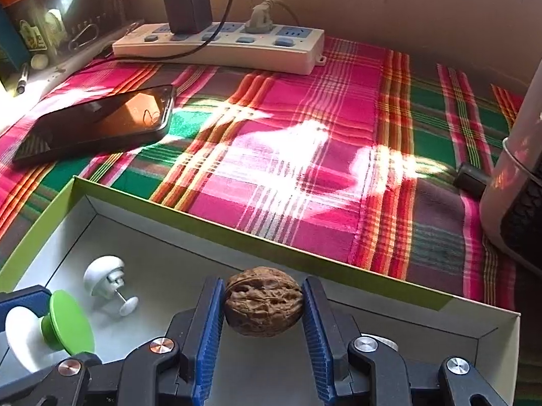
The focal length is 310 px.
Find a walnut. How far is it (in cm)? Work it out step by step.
Position in the image: (262, 303)
Edge pixels: (223, 301), (302, 301)
Size in pixels = 302 − 223 = 79 px
Real size ≈ 2.8 cm
Distance = focal length × real size ÷ size in pixels = 310 × 2.8 ÷ 79 = 11.0 cm
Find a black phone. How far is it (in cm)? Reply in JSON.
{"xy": [128, 120], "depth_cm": 23.1}
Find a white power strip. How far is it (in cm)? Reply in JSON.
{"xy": [293, 49], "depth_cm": 26.4}
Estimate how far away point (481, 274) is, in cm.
14.3
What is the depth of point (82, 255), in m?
0.165
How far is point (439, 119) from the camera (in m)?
0.233
